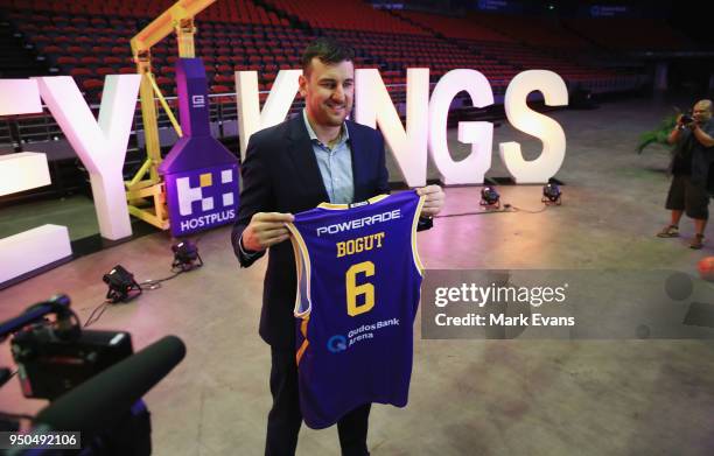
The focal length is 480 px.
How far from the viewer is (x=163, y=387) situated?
292cm

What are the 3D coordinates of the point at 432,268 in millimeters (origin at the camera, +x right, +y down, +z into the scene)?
(721, 391, 4578)

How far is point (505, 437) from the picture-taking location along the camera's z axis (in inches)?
98.2

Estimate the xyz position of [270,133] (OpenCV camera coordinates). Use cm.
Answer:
(-31, -34, 170)

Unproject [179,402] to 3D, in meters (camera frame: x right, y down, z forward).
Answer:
(-1.03, 1.01, 2.77)

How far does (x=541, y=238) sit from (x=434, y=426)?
3467mm

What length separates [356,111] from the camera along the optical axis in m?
6.73

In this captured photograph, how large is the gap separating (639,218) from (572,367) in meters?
3.92

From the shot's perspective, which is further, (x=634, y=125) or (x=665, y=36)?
(x=665, y=36)

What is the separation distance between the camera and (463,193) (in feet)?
24.2

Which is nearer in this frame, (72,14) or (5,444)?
(5,444)

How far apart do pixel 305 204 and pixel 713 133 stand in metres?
4.87

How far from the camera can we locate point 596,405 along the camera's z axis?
9.02ft

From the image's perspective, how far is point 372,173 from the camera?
6.12ft

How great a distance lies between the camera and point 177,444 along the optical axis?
2.45 meters

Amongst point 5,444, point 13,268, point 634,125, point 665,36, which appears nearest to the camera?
point 5,444

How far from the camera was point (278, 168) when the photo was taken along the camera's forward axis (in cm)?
169

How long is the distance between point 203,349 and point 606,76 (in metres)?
24.8

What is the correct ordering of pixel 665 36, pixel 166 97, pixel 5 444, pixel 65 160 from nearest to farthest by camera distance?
pixel 5 444 → pixel 65 160 → pixel 166 97 → pixel 665 36

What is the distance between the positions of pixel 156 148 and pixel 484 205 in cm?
452

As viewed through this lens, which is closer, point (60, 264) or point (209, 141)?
point (60, 264)

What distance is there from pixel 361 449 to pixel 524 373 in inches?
57.2

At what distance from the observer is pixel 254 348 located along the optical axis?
3.31m
